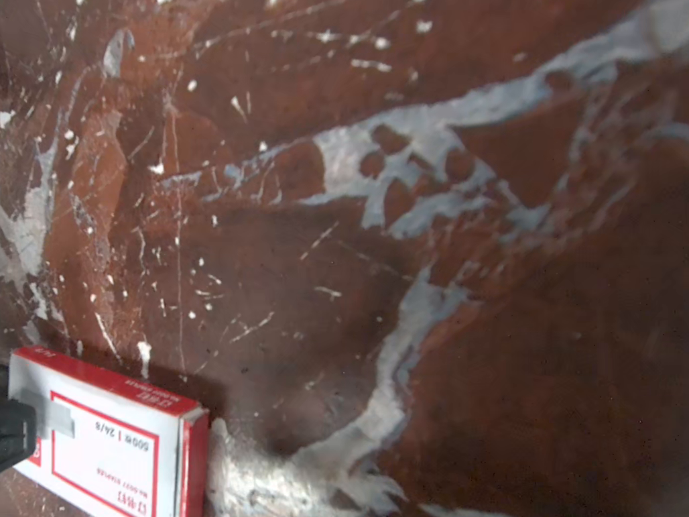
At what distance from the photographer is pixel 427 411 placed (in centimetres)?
9.7

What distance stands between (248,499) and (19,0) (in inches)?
6.05

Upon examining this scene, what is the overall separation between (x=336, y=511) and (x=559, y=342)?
0.056 m

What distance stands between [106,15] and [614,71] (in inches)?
4.42

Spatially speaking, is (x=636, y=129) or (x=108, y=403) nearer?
(x=636, y=129)

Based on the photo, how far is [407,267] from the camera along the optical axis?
9.7 cm

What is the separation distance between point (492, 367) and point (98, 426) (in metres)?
0.098

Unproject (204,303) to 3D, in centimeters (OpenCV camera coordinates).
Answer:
(-3.6, 1.1, 11.1)

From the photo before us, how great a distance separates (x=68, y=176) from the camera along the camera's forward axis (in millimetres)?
123

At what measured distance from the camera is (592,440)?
90 mm

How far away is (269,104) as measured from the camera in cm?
10.4

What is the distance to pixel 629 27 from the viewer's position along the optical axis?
87mm

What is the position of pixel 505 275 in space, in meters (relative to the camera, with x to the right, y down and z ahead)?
(0.027, 0.004, 0.093)

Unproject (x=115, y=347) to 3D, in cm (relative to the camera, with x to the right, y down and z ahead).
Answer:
(-6.7, 2.4, 12.1)

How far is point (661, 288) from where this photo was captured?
8.7 cm

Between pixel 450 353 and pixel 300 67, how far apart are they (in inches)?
2.49

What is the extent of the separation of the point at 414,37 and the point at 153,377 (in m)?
0.097

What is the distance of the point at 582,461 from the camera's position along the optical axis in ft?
0.298

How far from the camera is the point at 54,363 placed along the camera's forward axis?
4.65 inches

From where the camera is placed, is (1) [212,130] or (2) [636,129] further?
(1) [212,130]

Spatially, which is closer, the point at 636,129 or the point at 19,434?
the point at 636,129
